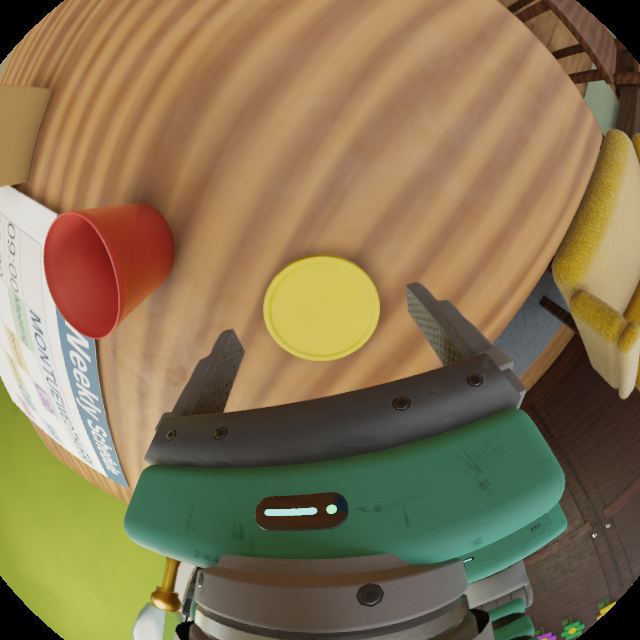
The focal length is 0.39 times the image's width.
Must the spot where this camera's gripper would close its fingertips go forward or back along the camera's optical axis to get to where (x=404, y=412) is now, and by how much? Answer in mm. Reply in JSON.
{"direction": "back", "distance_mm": 99}

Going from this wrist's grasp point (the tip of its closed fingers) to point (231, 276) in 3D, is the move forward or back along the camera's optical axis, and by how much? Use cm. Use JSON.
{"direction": "forward", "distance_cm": 5.4}

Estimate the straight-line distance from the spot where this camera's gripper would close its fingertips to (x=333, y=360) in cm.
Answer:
11.0

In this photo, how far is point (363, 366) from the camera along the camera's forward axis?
0.848 feet

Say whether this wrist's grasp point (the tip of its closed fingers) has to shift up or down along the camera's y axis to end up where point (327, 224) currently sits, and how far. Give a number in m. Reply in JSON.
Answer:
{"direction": "up", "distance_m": 0.077}

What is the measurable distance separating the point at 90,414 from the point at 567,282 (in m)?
1.261

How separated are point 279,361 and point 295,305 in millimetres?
71

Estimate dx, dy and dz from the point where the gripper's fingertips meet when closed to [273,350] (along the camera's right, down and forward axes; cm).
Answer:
(-4.7, 3.1, 9.3)

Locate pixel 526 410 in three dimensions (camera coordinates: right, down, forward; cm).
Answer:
(161.7, 70.9, 136.5)

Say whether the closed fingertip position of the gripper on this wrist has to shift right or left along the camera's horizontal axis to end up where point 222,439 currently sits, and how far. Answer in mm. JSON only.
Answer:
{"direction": "left", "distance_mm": 27}

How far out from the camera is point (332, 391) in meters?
0.275

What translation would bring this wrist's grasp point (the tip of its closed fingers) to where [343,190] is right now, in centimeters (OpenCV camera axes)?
(1.8, -10.2, 2.2)

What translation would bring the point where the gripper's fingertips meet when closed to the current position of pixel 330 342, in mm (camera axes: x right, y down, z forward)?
(10, 21, 81)

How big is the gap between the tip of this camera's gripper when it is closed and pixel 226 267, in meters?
0.107

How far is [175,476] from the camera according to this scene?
0.161 ft

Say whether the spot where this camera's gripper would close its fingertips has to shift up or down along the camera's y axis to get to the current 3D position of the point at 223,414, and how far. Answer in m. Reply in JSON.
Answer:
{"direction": "down", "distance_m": 0.029}

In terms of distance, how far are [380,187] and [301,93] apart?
0.102 meters

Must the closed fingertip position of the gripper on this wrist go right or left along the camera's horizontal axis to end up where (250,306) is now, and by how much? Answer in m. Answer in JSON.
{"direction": "left", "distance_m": 0.064}

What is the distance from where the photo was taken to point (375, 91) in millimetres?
132

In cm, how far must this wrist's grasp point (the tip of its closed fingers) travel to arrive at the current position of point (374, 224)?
9.7
